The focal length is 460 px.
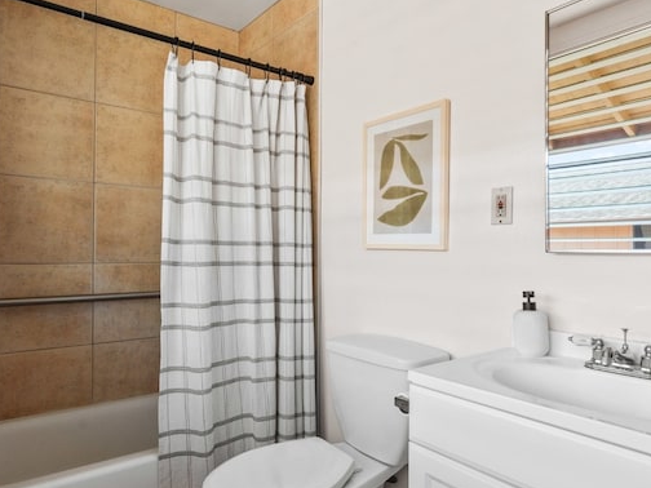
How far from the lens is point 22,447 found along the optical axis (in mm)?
1921

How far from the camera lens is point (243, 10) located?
250cm

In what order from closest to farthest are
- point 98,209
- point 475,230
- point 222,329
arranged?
point 475,230
point 222,329
point 98,209

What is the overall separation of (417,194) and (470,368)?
0.73 meters

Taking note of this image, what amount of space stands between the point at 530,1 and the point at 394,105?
22.0 inches

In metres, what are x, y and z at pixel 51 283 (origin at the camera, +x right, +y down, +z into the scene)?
(-1.26, 0.18, 2.09)

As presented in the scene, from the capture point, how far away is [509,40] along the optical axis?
1.38m

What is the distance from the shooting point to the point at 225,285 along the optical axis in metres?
1.85

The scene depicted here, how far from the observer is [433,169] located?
5.21 feet

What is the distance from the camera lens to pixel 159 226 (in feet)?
7.95

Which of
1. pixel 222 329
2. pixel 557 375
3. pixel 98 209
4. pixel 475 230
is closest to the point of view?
pixel 557 375

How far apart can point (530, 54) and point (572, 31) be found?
12cm

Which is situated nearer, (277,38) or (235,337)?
(235,337)

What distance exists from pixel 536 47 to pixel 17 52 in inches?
83.4

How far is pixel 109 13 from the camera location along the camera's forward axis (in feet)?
7.58

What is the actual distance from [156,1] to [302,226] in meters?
1.47

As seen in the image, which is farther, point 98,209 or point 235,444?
point 98,209

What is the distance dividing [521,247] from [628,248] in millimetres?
273

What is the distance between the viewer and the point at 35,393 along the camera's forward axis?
2060mm

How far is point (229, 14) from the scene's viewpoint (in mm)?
2540

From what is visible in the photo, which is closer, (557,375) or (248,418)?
(557,375)

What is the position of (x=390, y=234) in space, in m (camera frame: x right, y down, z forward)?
(0.25, -0.04, 1.74)

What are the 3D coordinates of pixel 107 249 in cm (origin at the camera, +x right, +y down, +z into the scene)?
(-107, 3, 225)
